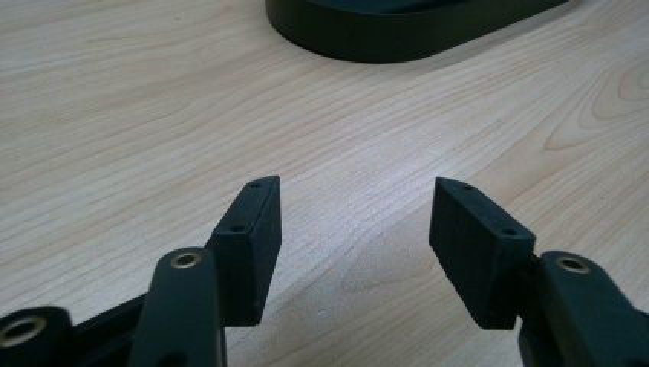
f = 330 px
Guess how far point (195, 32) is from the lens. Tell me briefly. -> That's 22.6 centimetres.
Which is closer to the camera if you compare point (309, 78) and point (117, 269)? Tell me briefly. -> Closer: point (117, 269)
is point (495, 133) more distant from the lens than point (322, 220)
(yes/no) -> Yes.
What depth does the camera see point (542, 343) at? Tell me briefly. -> Looks like 6.2 centimetres.
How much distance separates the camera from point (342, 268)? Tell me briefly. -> Roughly 12.8 centimetres from the viewpoint.
